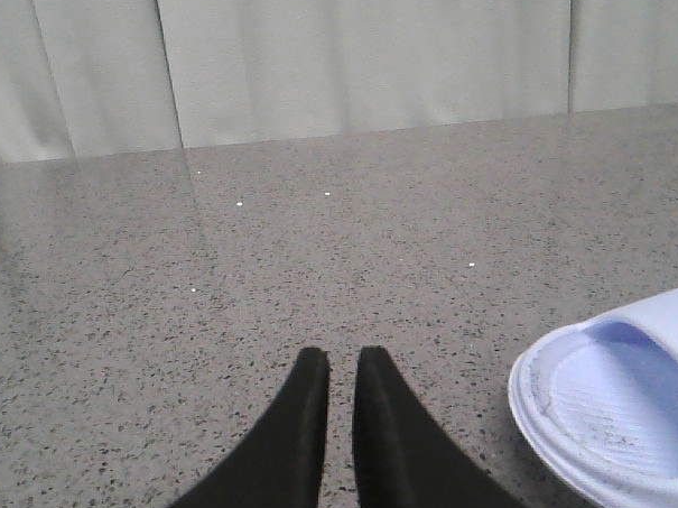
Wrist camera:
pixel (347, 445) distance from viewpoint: 21.1 cm
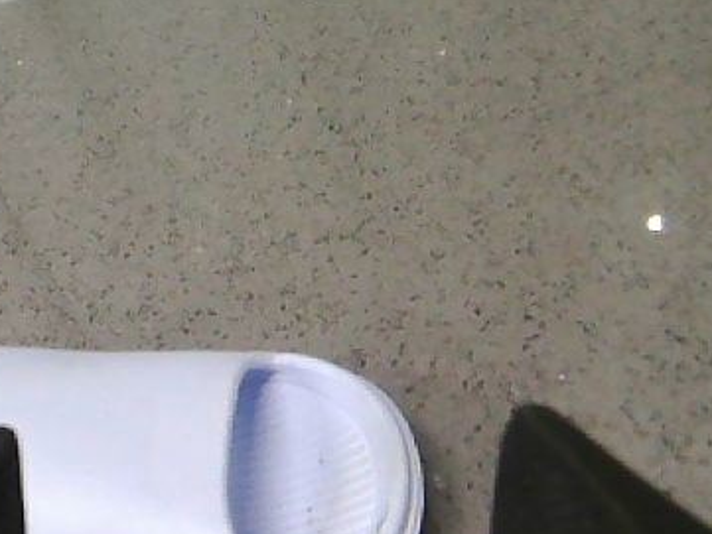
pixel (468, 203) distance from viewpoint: 37.0 cm
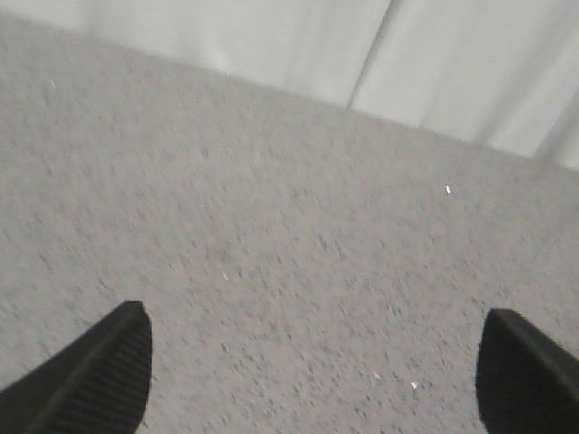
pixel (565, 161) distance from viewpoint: 70.2 cm
